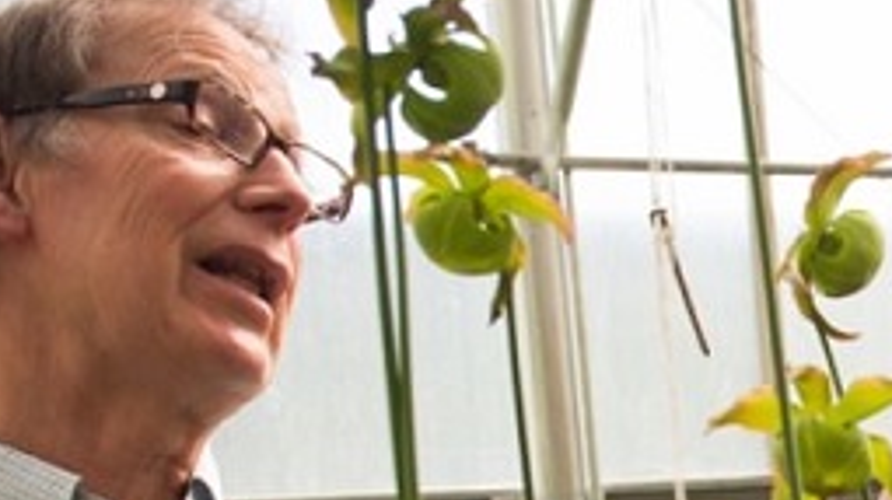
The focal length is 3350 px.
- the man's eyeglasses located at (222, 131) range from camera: 1.74m
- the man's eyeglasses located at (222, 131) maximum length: 0.18m
